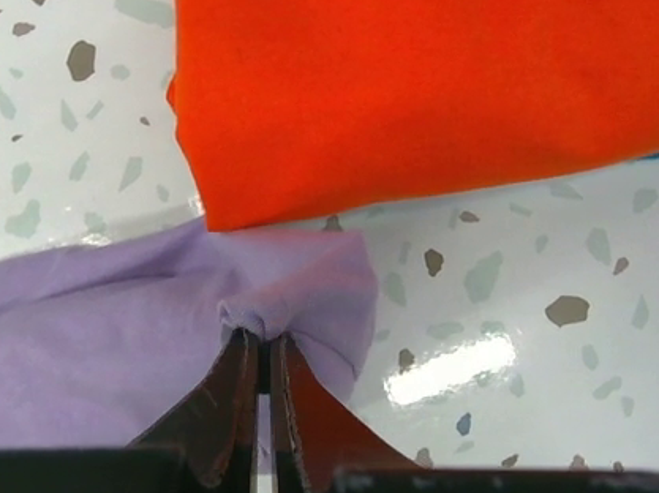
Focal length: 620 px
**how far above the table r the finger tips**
approx. 14.7 centimeters

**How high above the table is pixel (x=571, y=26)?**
approx. 7.4 centimeters

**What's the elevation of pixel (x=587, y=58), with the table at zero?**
approx. 7.3 centimeters

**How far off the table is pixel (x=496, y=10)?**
approx. 7.5 centimeters

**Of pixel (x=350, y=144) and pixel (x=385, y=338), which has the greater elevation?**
pixel (x=350, y=144)

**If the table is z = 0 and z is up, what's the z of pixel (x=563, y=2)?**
approx. 7.4 centimeters

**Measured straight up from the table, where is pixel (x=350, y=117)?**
approx. 7.5 centimeters

